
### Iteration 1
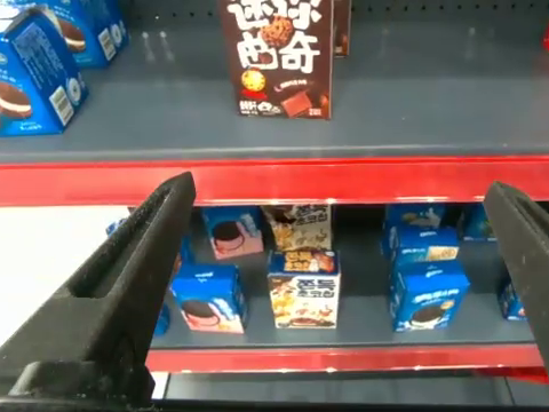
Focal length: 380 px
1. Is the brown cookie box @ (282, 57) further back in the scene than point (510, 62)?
No.
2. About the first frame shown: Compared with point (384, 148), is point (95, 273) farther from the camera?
No.

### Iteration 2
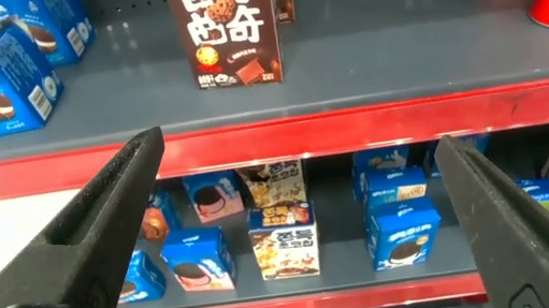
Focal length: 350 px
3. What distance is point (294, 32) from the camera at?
Somewhere near 44.3 centimetres.
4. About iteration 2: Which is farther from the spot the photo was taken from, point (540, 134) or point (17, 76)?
Point (540, 134), it's more distant.
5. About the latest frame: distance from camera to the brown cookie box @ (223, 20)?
31.7 centimetres or so.
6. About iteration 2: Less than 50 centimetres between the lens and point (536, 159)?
No.
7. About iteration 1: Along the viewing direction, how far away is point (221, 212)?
The depth is 71.2 centimetres.
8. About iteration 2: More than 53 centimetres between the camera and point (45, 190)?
No.
